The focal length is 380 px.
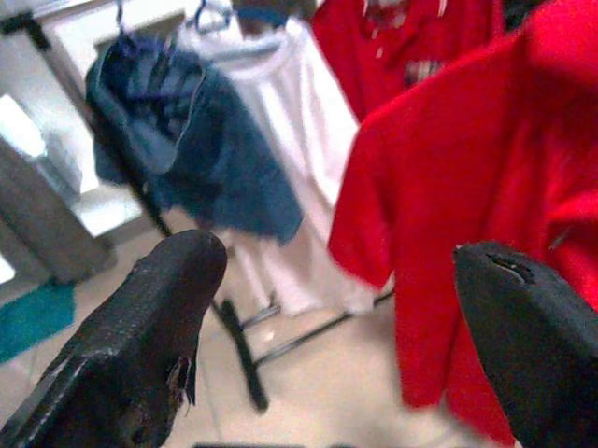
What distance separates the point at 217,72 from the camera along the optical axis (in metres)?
0.552

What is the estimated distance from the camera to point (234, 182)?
67.9 cm

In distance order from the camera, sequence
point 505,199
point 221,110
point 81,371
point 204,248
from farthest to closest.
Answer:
point 221,110
point 505,199
point 204,248
point 81,371

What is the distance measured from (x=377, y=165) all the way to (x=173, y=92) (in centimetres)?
40.4

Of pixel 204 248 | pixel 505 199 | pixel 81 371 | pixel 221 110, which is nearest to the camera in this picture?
pixel 81 371

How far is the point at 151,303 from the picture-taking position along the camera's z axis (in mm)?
66

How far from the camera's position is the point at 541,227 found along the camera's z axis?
298mm

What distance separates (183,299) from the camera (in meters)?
0.073

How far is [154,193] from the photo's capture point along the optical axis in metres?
0.717

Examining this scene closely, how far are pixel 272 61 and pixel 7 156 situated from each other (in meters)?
1.001

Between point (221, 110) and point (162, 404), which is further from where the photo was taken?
point (221, 110)

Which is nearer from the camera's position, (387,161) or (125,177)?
(387,161)

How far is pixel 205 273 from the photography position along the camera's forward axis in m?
0.086

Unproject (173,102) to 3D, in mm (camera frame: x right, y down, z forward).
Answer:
(-211, -196, 618)

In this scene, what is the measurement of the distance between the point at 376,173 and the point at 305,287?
0.748m

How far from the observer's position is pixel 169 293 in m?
0.069

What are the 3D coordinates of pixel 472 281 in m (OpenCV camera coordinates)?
(0.041, 0.014, 0.091)

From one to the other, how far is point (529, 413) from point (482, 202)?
0.973ft

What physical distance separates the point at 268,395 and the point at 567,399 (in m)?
1.022

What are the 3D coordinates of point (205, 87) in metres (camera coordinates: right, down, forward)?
(-0.142, -0.196, 0.550)

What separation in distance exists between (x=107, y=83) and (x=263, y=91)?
24.8 centimetres

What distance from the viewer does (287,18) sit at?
1.817 ft

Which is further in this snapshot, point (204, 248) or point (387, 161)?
point (387, 161)
